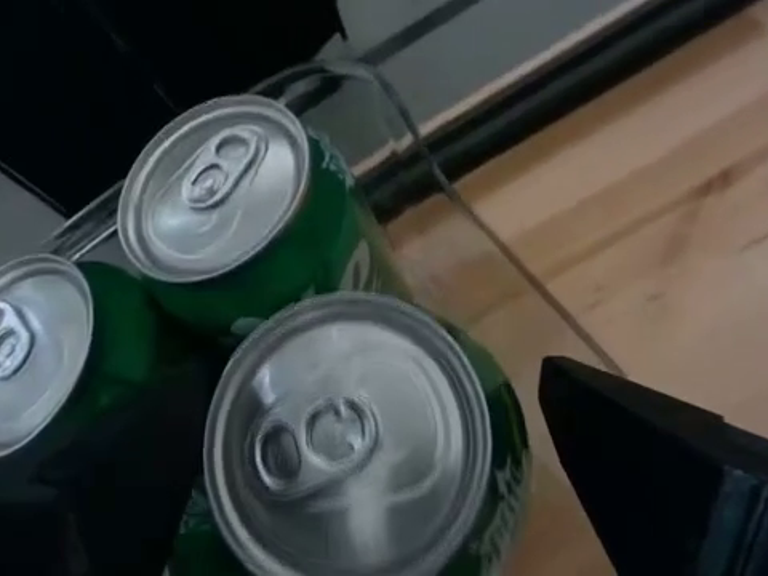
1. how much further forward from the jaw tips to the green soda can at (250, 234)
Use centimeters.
1.8 centimeters
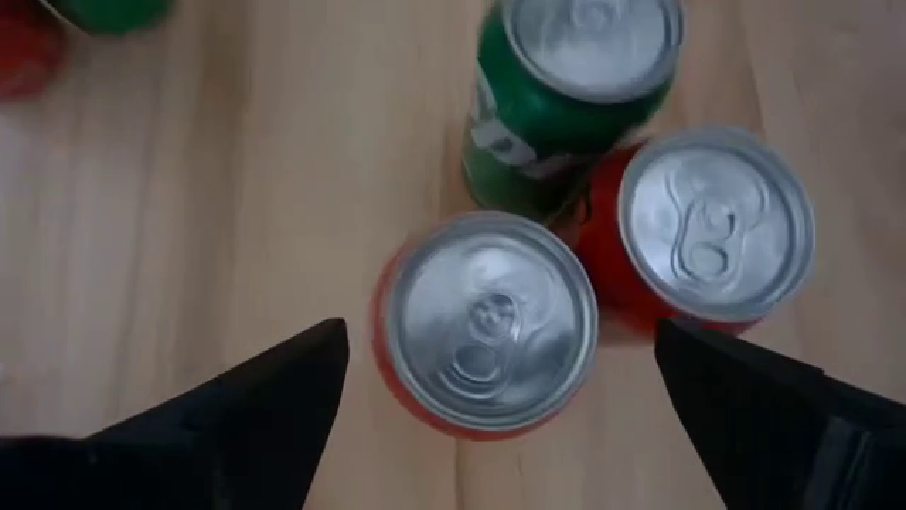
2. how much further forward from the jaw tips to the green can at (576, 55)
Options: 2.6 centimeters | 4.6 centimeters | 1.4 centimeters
4.6 centimeters
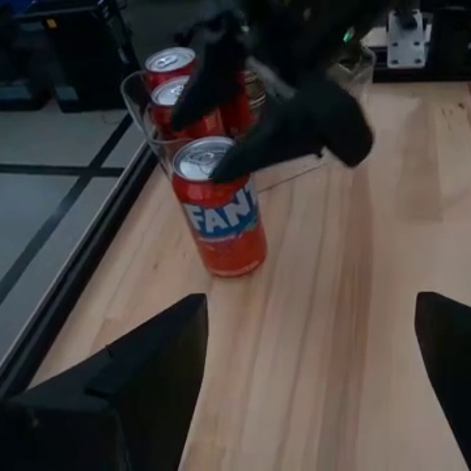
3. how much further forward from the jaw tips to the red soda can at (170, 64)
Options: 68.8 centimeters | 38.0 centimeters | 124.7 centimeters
38.0 centimeters
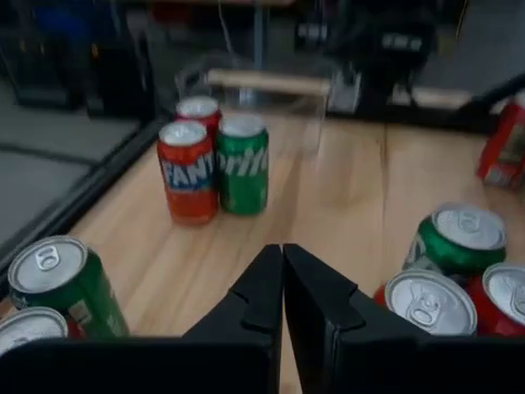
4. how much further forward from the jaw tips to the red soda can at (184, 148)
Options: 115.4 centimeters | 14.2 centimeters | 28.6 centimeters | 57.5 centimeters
28.6 centimeters
